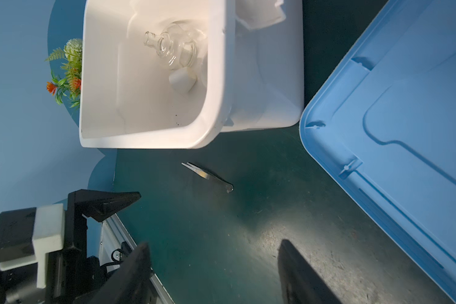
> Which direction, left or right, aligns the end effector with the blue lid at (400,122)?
Right.
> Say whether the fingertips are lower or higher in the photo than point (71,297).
Higher.
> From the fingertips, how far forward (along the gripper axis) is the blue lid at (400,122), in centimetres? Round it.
10 centimetres.
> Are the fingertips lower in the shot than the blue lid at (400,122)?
Yes.
